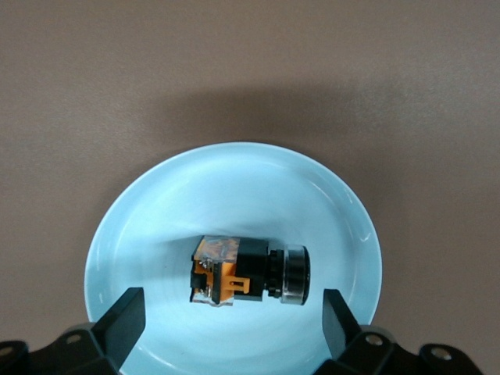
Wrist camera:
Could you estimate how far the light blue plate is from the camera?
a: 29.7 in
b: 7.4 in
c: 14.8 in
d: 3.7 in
b

